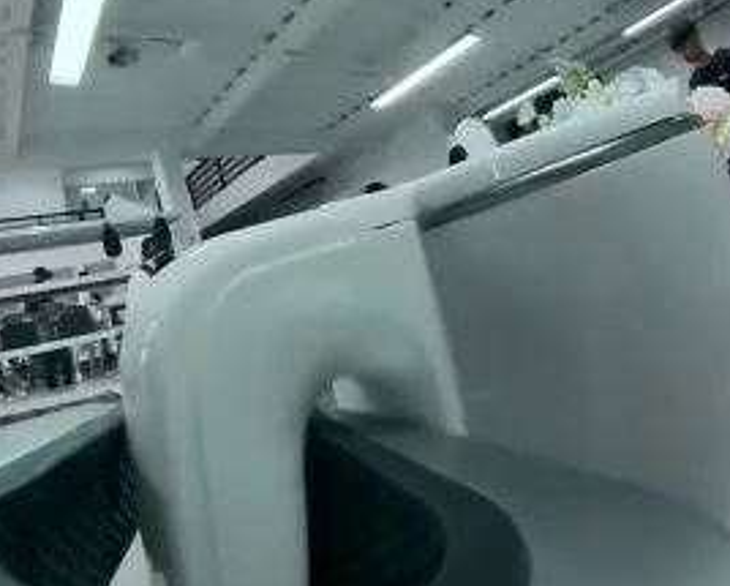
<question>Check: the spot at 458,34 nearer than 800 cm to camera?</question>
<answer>yes</answer>
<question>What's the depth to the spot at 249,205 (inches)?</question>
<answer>about 200.3 in</answer>
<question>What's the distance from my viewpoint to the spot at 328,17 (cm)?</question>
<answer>about 258.1 cm</answer>
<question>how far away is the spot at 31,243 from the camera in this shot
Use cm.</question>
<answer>about 244.0 cm</answer>
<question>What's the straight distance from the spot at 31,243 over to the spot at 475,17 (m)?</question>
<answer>about 4.533 m</answer>
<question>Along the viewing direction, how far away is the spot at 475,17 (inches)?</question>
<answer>about 141.6 in</answer>
